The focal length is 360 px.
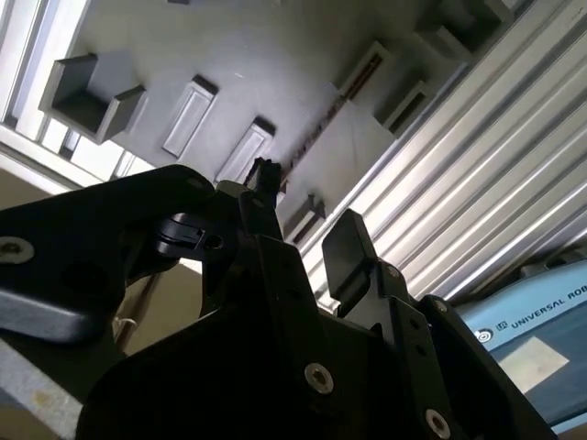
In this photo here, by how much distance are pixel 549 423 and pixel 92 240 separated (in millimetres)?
495

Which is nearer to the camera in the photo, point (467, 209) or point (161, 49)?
point (161, 49)

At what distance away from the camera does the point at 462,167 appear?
0.902 feet

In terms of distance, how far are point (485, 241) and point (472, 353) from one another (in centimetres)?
24.6

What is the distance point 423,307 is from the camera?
110 mm

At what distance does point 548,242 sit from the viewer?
1.013 ft

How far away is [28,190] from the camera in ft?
0.944

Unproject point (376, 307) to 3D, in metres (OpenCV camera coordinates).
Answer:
(0.024, 0.025, 0.103)

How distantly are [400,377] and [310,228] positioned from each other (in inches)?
7.92

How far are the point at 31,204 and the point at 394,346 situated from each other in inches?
3.25

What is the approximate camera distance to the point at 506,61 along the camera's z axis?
23.8 centimetres

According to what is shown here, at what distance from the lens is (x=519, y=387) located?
0.355m

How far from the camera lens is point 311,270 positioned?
324 millimetres

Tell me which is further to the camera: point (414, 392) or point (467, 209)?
point (467, 209)

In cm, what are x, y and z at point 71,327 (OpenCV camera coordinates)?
(-3.7, 1.8, 6.1)

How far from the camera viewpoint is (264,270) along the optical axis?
8.3 centimetres

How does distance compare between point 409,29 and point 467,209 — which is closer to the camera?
point 409,29

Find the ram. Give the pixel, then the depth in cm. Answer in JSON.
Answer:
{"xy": [317, 127], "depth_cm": 25.2}
